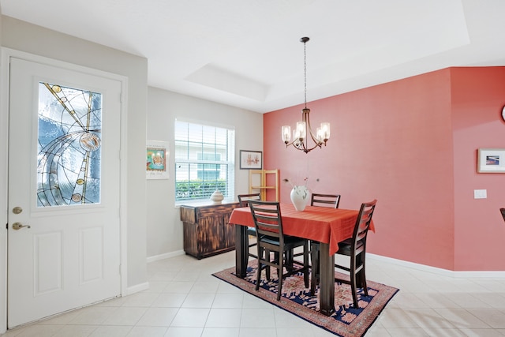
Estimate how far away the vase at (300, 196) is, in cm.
302.1
